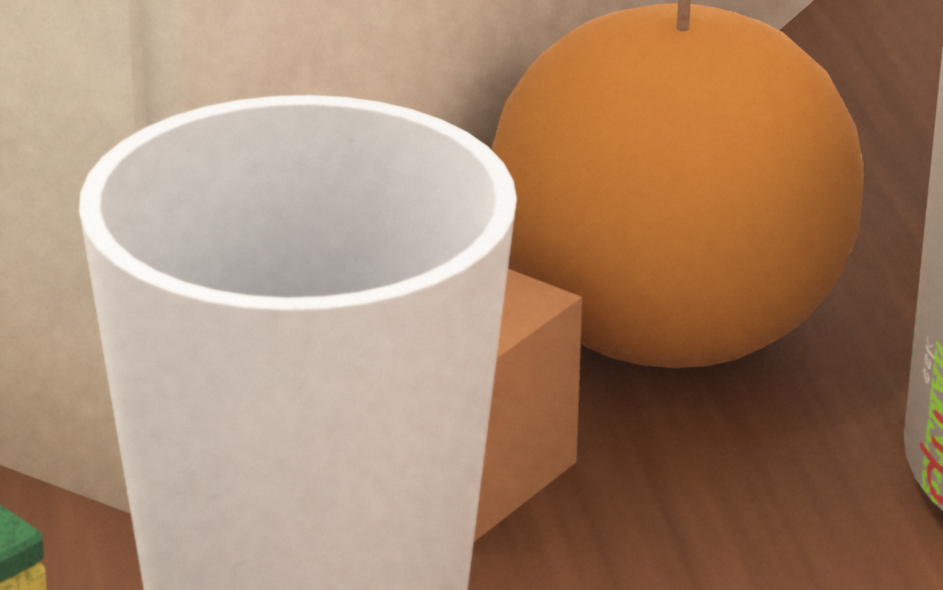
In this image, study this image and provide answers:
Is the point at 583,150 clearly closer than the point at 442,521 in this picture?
No

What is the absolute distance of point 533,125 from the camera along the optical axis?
604 mm

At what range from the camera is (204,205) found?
49.6cm

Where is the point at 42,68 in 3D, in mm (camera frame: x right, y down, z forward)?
(-77, -40, 544)

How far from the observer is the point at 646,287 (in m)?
0.595

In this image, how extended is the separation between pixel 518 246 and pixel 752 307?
0.159ft

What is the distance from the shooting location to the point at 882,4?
78.2 cm

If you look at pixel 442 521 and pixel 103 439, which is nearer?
pixel 442 521

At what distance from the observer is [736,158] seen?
1.932 ft

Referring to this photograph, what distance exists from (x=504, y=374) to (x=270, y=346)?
129mm

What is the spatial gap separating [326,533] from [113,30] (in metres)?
0.113

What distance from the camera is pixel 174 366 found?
0.452 meters

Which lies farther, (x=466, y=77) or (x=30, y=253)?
(x=466, y=77)

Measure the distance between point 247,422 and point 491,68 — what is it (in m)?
0.197

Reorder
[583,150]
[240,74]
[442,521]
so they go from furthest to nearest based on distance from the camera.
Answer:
[583,150] → [240,74] → [442,521]

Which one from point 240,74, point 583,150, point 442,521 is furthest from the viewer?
point 583,150

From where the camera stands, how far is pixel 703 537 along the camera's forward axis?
0.581 m

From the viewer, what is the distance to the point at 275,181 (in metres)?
0.500

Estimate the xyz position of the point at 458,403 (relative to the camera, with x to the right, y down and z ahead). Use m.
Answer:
(-0.002, 0.016, 0.466)

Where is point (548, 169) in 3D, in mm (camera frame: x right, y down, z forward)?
(15, -24, 598)

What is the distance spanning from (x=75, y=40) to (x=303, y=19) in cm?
4.7

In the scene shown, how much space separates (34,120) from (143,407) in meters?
0.104

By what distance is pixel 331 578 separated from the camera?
47.1 centimetres
